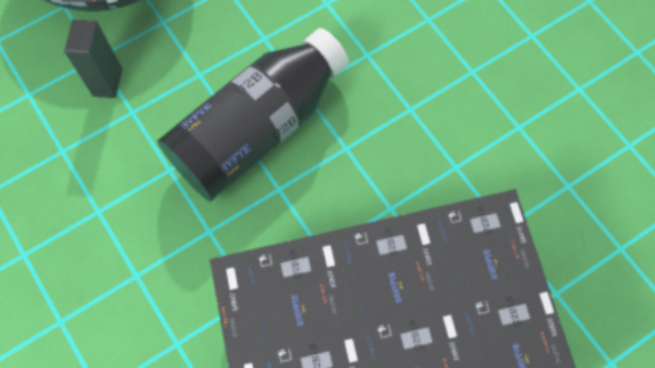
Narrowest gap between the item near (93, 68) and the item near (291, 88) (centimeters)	6 centimeters
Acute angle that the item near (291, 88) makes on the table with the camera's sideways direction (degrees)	43 degrees
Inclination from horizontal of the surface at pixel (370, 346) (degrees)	0 degrees
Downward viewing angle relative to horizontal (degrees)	66 degrees
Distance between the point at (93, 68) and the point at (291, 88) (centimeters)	13 centimeters
